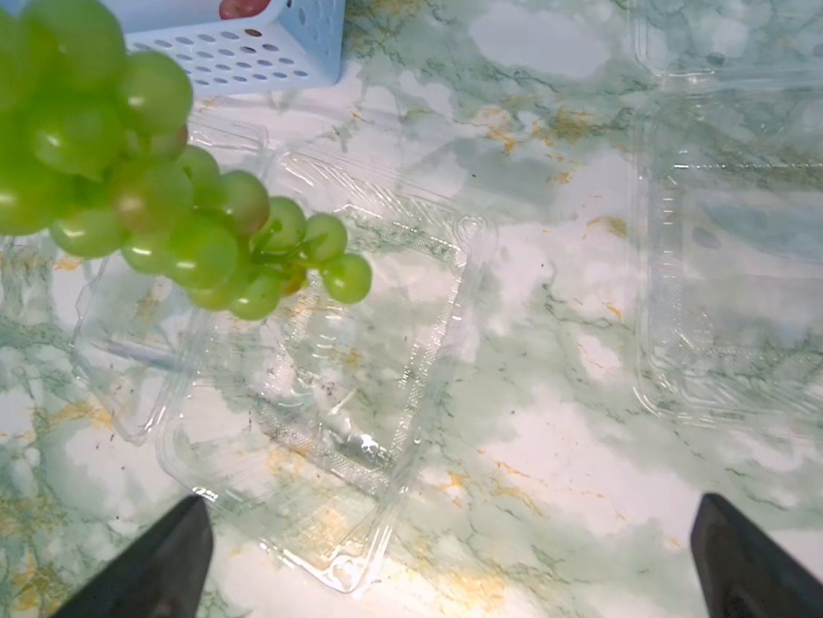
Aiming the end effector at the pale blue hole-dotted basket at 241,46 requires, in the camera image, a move up.
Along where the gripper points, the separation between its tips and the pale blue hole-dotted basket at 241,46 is 8.8 inches.
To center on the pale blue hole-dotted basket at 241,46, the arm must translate left.
